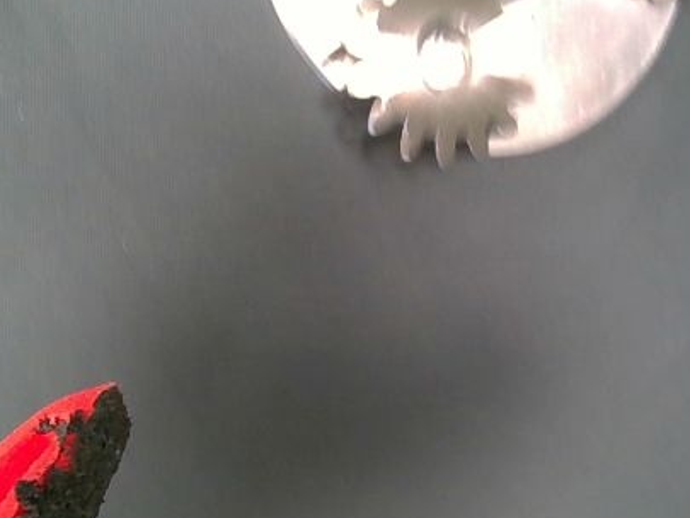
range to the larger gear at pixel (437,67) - 7.5 in
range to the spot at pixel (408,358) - 8.5 in
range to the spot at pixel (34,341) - 7.3 in
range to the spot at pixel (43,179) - 7.1 in
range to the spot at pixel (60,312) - 7.3 in
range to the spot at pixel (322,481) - 8.6 in
